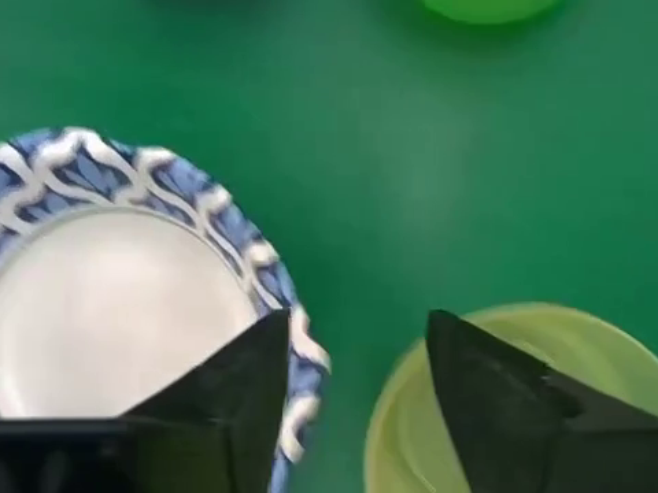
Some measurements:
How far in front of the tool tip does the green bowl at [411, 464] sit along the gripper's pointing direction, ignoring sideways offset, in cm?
4.8 centimeters
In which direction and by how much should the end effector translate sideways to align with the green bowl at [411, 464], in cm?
right: 2.9 centimeters
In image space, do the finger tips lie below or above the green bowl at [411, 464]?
above
